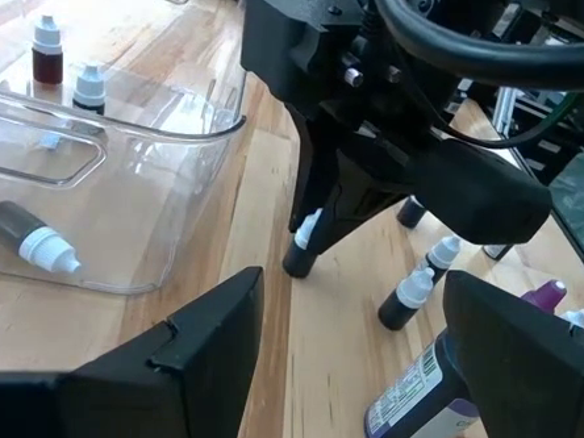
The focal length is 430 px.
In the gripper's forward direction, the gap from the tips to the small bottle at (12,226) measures 3 inches.
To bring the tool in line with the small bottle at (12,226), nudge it left.
